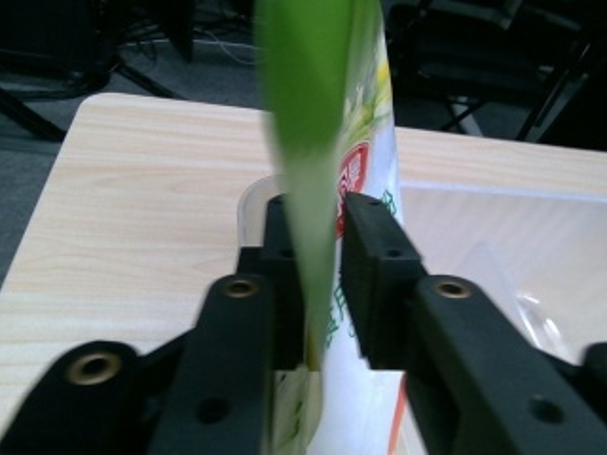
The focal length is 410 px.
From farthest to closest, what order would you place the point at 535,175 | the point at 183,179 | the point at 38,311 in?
1. the point at 535,175
2. the point at 183,179
3. the point at 38,311

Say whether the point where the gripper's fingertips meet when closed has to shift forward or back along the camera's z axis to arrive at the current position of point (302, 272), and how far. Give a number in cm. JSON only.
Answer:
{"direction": "back", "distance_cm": 3.0}

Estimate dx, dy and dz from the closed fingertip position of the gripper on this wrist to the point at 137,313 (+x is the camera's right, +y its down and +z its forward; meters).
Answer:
(-0.101, 0.041, 0.117)

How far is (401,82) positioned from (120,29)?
42.04 inches

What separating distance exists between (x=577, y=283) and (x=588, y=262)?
0.02 meters

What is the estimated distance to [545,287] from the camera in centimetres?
28.3

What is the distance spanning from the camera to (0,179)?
3.436 feet

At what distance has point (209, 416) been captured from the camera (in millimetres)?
53

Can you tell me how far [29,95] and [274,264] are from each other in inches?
58.29

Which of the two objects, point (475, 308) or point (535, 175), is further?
point (535, 175)

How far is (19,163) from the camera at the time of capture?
109.0cm

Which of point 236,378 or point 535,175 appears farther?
point 535,175

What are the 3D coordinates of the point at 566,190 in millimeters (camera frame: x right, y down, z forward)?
(256, -36, 405)

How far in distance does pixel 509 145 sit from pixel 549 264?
209 mm

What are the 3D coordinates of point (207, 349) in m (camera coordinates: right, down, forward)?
(-0.014, 0.018, 0.061)

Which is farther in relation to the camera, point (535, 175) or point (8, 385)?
point (535, 175)

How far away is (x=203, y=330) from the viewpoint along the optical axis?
0.213 feet

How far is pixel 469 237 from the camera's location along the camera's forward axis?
0.24 m

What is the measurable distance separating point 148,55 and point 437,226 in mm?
1616

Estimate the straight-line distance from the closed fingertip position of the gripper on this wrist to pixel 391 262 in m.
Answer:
0.04

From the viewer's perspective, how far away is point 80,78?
1311 millimetres

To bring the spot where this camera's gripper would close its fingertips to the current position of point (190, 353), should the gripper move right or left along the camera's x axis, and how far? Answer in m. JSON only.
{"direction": "left", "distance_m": 0.024}

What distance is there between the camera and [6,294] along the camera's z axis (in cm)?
22.1

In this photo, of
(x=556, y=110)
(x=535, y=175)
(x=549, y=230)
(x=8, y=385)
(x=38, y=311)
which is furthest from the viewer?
(x=556, y=110)

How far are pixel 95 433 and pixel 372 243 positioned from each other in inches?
2.30

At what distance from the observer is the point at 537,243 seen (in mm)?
255

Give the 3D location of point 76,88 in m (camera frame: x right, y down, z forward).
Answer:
(-0.732, -0.450, 1.305)
